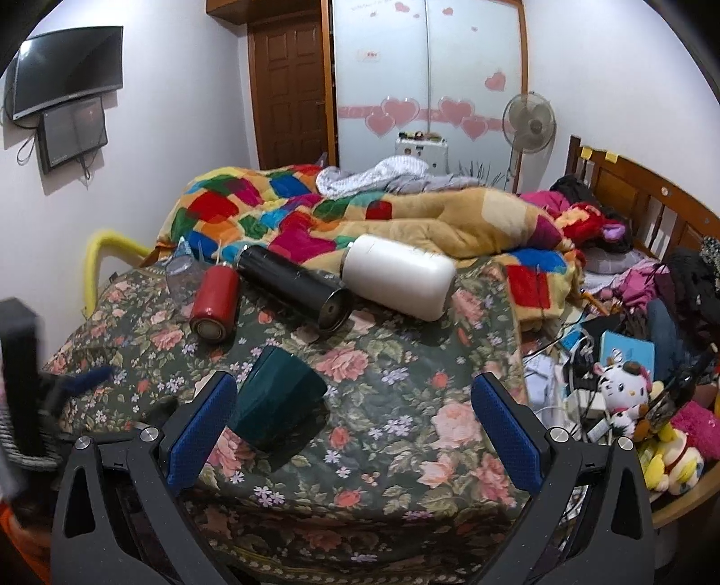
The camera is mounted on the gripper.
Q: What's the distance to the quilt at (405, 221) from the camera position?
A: 71.3 centimeters or so.
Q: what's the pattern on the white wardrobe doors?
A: they have pink hearts on them, with a pink band running across.
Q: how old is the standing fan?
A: i can't tell the fan's age from a photo.
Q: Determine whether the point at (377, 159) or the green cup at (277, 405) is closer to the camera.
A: the green cup at (277, 405)
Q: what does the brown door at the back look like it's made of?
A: looks like wood
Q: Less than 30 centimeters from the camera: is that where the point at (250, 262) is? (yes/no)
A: No
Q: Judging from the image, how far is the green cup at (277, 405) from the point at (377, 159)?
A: Approximately 215.4 centimeters.
